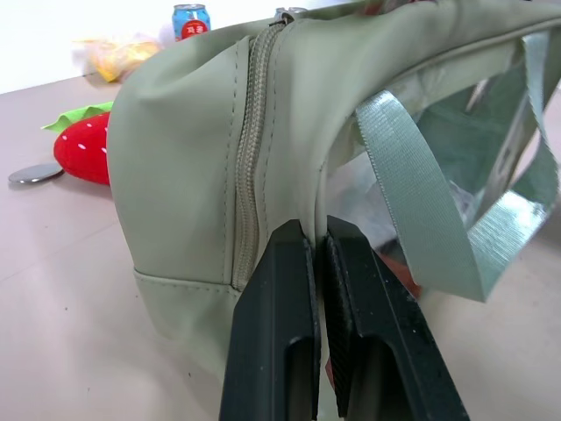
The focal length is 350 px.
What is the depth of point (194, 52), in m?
0.116
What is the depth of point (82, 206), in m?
0.272
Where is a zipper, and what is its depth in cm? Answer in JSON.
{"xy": [256, 98], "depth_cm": 10.2}
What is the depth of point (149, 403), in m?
0.156
